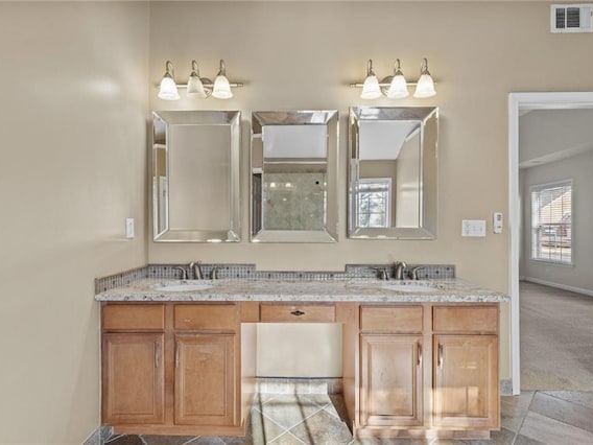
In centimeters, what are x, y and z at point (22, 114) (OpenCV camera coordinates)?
(-110, -43, 138)

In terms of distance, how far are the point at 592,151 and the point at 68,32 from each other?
24.0 feet

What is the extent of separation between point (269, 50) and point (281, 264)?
156cm

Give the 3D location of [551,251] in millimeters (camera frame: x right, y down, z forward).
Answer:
(5048, 569, 6798)

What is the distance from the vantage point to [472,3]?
2.47 metres

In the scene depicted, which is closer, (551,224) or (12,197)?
(12,197)

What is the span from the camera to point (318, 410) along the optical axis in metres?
2.25

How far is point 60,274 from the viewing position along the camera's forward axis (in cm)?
158

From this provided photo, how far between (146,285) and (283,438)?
1.22 meters

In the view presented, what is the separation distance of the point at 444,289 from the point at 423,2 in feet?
6.66

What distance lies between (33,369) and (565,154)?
7.51 metres

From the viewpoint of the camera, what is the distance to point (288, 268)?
8.27 feet

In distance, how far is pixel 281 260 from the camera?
2523 mm

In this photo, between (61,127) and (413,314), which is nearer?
(61,127)

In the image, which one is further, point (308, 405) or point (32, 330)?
point (308, 405)

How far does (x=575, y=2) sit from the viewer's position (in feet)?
8.01

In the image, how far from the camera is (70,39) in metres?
1.64

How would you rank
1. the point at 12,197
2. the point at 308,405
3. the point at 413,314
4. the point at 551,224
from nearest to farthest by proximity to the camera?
the point at 12,197 < the point at 413,314 < the point at 308,405 < the point at 551,224

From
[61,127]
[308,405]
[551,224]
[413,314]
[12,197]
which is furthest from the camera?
[551,224]

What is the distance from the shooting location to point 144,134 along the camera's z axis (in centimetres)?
246

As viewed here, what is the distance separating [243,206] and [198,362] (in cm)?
110

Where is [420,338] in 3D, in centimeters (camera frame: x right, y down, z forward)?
(68, 64, 189)

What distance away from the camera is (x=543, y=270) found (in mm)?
7021
